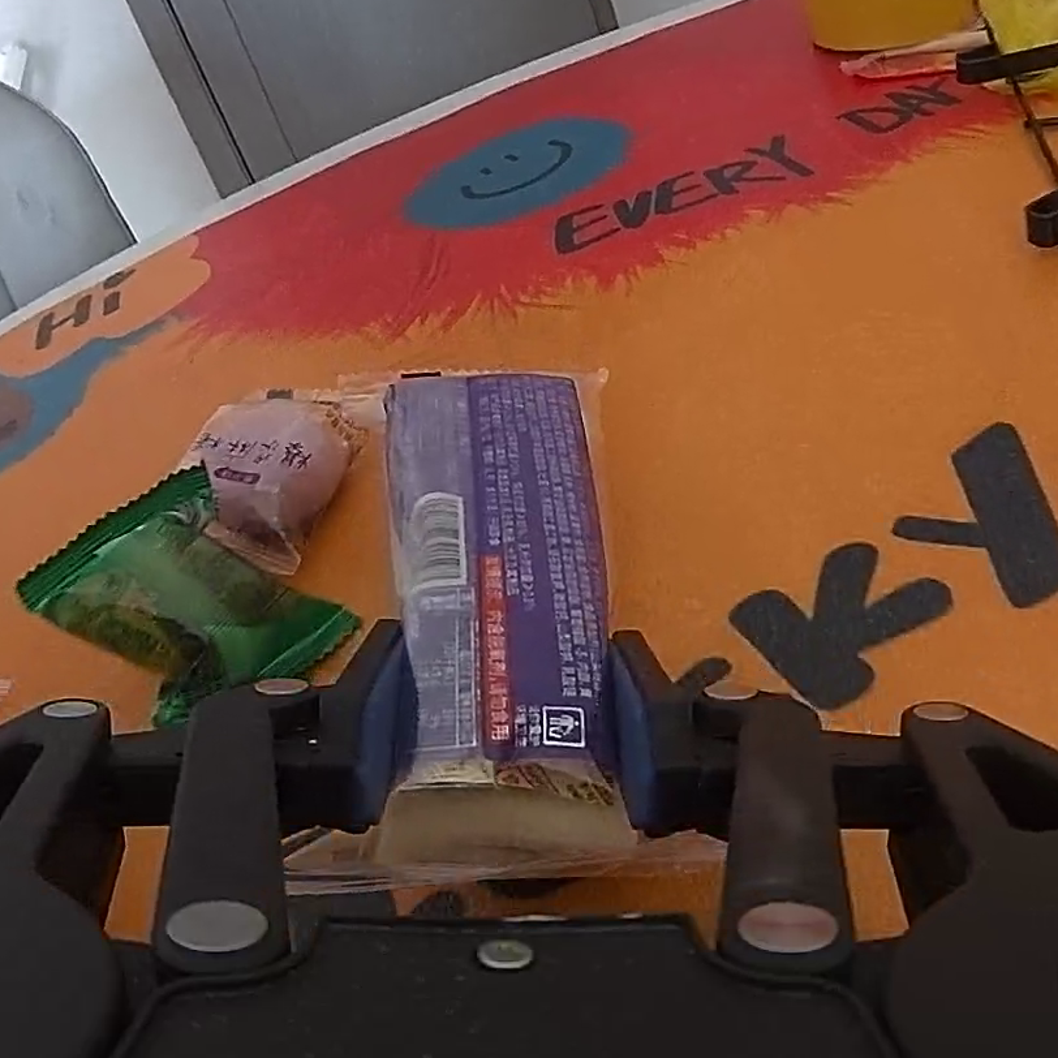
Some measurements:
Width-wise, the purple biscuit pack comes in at 3.0 cm.
